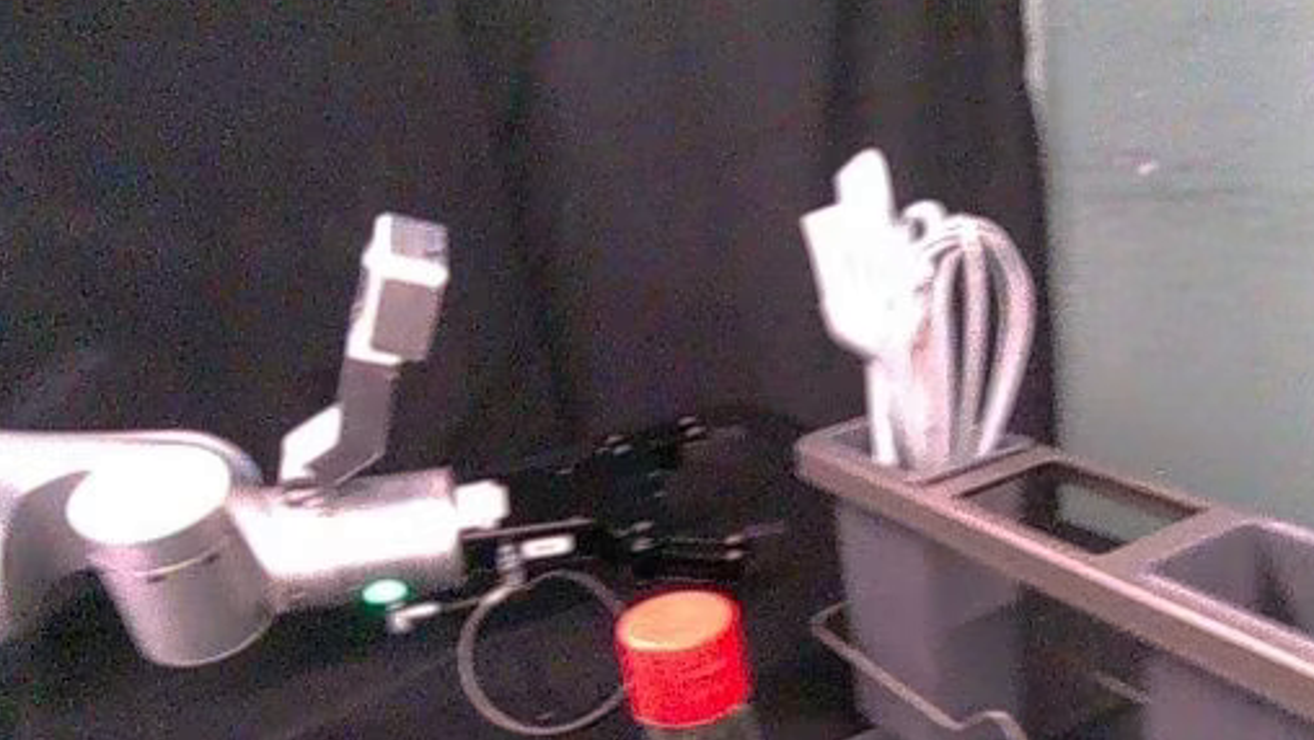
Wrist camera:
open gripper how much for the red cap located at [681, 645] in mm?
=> 29 mm
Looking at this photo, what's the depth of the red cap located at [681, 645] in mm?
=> 240 mm
